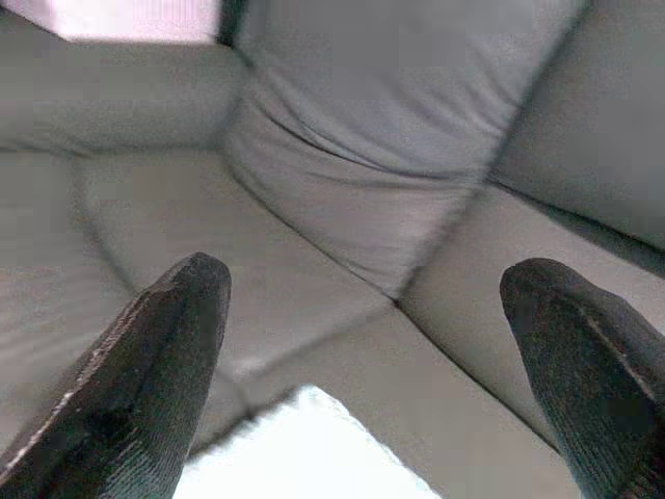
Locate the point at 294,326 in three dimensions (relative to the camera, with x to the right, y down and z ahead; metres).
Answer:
(-0.058, 0.114, 0.592)

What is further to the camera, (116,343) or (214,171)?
(214,171)

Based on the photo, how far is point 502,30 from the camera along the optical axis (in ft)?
1.833

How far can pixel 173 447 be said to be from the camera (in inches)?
2.80

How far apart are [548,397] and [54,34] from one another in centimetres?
99.2

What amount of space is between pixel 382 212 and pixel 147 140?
50.4 cm

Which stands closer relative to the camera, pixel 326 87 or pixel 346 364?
pixel 346 364

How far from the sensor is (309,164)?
2.451 feet

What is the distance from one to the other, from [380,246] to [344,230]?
6.8 cm

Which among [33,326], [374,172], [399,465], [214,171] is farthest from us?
[214,171]

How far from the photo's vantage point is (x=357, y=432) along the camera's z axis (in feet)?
1.273

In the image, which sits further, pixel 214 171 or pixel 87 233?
pixel 214 171

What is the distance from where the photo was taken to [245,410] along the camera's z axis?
0.480m

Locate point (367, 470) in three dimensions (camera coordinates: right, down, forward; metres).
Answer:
(0.025, 0.186, 0.352)

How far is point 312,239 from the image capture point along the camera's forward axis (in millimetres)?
742

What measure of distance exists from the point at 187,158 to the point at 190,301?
2.808 ft

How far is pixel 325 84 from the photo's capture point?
717 mm

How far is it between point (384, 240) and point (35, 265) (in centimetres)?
48.9

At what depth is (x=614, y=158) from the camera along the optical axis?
20.32 inches

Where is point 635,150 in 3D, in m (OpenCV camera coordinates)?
(0.347, -0.110, 0.499)

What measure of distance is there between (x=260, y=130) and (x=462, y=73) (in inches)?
15.29

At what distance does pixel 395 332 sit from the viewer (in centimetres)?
64.0

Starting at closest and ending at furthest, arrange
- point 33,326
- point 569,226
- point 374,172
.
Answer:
point 33,326 < point 569,226 < point 374,172
